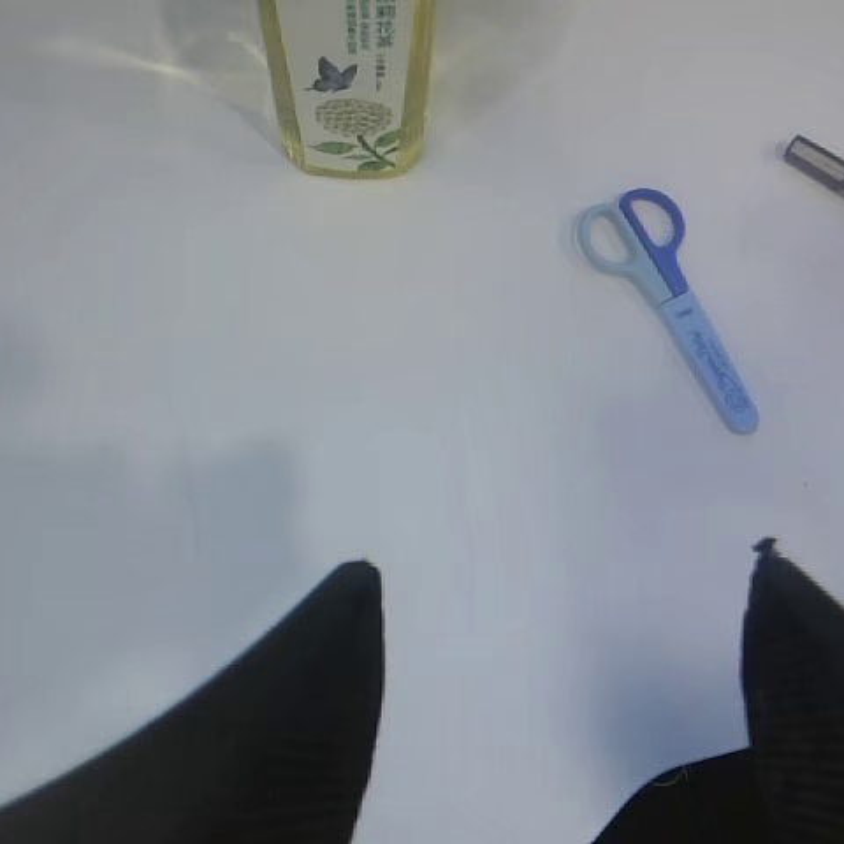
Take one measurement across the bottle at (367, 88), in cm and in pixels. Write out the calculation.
Real size ≈ 5.6 cm
Edges: (273, 88), (426, 88)
Size in the image = 426 - 273 = 153 px
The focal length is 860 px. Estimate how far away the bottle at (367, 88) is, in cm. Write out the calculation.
Distance from the camera = focal length · real size / size in the image = 860 · 5.6 / 153 = 31.5 cm
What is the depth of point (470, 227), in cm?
38.3
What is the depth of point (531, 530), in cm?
35.3
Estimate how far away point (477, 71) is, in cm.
40.5
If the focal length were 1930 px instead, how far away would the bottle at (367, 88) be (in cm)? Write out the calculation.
Distance from the camera = focal length · real size / size in the image = 1930 · 5.6 / 153 = 70.6 cm
